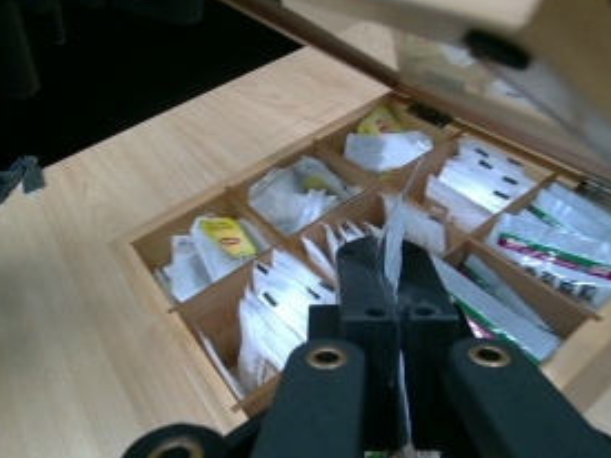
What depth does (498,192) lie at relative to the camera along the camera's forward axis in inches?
10.96

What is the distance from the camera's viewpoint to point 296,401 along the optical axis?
6.1cm

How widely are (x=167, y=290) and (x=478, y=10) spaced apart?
0.800 ft

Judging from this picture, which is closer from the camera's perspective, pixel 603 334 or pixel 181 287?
pixel 603 334

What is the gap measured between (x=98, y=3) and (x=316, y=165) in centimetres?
15.1

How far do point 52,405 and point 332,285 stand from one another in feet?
0.67

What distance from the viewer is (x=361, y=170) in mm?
300

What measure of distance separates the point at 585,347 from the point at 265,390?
0.13m

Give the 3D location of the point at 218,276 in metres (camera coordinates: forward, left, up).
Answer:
(0.266, 0.047, -0.026)

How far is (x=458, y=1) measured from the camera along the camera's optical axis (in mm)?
63

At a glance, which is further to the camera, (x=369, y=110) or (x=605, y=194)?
(x=369, y=110)

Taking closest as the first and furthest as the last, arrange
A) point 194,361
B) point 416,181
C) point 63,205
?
point 194,361 → point 416,181 → point 63,205

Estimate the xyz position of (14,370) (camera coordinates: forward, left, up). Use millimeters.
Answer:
(337, 197, -96)

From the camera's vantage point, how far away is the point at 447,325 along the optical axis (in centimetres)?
7.5

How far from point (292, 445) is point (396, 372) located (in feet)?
0.09

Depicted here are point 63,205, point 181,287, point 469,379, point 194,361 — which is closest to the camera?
point 469,379

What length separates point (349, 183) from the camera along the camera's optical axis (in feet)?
1.02

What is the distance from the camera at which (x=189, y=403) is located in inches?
11.35

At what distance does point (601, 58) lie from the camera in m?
0.07

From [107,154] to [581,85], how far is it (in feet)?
1.71

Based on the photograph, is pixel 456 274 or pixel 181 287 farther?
pixel 181 287

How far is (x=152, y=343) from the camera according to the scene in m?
0.33

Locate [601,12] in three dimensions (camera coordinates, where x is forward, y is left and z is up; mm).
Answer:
(65, -41, 30)
